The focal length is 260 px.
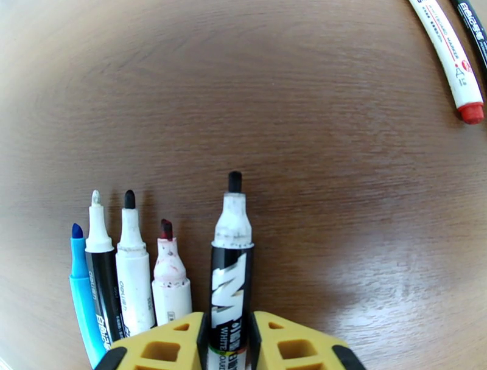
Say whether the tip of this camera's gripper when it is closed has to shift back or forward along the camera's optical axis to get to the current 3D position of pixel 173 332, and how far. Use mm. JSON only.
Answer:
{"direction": "back", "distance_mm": 17}

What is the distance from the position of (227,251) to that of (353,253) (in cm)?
4.8

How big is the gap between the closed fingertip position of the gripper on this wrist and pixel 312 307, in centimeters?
3.0

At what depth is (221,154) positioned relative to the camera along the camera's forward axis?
0.098m

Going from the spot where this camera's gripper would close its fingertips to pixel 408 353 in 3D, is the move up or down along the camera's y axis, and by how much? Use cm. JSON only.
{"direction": "down", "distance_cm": 3.0}

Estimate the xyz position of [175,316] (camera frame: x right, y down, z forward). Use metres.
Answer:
(-0.021, 0.047, 0.089)

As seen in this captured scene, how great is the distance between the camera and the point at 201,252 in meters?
0.101

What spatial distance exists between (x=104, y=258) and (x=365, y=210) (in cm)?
10.7

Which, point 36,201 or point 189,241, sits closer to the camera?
point 189,241

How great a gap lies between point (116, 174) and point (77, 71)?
73 millimetres

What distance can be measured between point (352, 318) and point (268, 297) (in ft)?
0.125

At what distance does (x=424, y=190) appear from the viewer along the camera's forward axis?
3.17 inches

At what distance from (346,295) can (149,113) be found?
0.370 ft

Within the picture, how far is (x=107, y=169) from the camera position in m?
0.110

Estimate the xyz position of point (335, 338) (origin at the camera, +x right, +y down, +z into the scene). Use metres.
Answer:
(0.032, 0.045, 0.064)

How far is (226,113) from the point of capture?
3.83 inches

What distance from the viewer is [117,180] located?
0.109 meters

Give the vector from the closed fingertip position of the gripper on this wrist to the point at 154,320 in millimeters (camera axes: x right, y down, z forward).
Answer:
(-35, 6, 6)

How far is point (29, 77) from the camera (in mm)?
129

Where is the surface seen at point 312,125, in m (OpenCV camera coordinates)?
(0.030, -0.025, 0.090)

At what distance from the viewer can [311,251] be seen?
0.092 m

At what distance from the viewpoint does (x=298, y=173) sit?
0.092 m

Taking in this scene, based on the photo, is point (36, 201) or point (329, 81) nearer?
point (329, 81)

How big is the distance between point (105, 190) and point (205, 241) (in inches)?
2.13
